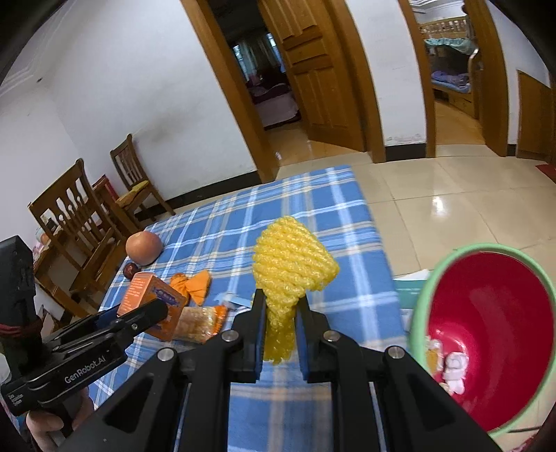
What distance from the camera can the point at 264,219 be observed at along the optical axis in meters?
0.338

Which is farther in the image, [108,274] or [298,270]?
[108,274]

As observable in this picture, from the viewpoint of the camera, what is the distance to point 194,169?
1655 millimetres

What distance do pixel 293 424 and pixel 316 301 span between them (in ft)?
0.408

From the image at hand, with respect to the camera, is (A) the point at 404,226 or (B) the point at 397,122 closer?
(A) the point at 404,226

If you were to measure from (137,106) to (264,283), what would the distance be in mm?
1963

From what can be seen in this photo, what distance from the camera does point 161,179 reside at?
68.59 inches

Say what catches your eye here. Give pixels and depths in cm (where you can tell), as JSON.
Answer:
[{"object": "snack packet", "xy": [197, 323], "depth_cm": 21.8}, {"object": "yellow foam fruit net", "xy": [290, 264]}, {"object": "orange wrapper", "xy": [191, 282], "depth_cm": 27.2}, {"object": "tiled floor", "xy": [434, 194], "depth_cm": 99.6}]

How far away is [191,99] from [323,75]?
1.054 metres

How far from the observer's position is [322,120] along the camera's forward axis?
175.9 centimetres

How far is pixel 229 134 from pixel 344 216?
144.0 centimetres

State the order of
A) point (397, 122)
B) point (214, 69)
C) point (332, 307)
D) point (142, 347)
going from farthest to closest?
point (397, 122) > point (214, 69) > point (142, 347) > point (332, 307)

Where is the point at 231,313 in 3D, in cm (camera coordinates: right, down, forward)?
(-5.5, 8.2, 23.4)

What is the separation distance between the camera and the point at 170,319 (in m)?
0.161

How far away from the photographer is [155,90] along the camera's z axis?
112.4 centimetres

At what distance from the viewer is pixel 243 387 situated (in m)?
0.166

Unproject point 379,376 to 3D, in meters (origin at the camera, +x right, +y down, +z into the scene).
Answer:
(0.037, 0.049, 0.060)

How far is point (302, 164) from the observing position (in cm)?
175.4
